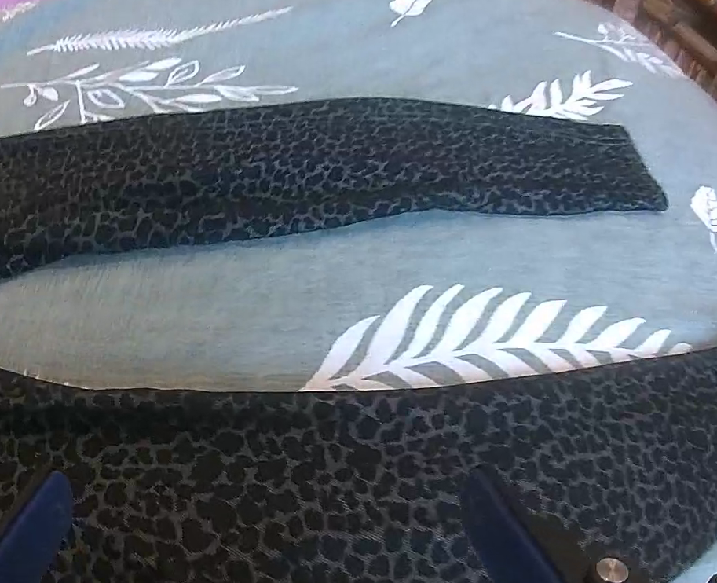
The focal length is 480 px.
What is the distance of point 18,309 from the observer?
0.812 feet

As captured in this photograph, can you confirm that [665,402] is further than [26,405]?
Yes

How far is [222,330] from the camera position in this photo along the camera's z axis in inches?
10.21

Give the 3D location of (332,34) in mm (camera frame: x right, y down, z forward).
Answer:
(-16, -271, 462)

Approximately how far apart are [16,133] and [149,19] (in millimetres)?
221

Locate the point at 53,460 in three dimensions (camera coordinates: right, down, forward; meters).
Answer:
(-0.142, 0.079, 0.186)

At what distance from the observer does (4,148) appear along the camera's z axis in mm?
309

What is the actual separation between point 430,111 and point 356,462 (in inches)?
11.97

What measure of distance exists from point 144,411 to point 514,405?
18.4 cm

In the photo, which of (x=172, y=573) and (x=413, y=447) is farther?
(x=413, y=447)

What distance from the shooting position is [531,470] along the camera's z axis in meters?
0.214

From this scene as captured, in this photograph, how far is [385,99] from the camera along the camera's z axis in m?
0.398

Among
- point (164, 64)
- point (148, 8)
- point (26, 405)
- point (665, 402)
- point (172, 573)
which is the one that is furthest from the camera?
point (148, 8)

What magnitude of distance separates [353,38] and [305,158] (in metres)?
0.206

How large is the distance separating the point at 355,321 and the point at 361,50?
1.032 ft

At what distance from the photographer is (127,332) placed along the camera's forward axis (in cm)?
25.0

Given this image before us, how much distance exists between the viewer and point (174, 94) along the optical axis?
0.385 meters

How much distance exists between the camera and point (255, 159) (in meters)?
0.330

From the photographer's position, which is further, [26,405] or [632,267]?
[632,267]

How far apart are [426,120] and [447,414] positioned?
25.6 cm

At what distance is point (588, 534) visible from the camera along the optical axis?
0.196 meters

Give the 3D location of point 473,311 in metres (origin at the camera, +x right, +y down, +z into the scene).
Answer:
(0.070, 0.011, 0.288)

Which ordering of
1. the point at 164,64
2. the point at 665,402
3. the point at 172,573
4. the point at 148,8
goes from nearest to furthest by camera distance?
1. the point at 172,573
2. the point at 665,402
3. the point at 164,64
4. the point at 148,8
